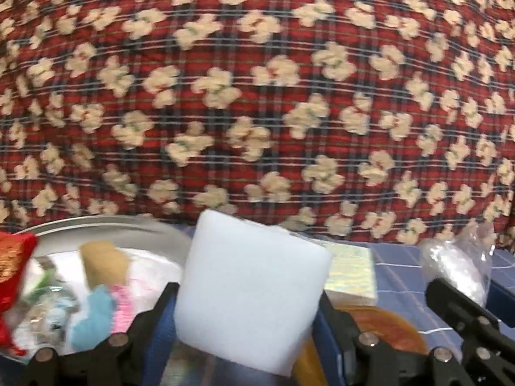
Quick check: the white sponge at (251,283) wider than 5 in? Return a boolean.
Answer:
False
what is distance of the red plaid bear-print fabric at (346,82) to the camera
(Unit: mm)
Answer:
The depth is 391 mm.
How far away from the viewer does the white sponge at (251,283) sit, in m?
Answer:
It's about 0.094 m away.
